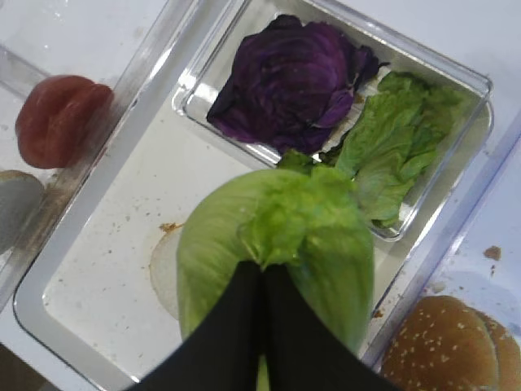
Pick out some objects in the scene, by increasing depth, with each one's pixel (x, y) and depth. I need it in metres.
- purple cabbage: [290, 83], 0.304 m
- red tomato: [51, 127], 0.307 m
- white onion slice: [163, 263], 0.335 m
- clear plastic container: [201, 82], 0.358 m
- clear plastic container: [116, 44], 0.374 m

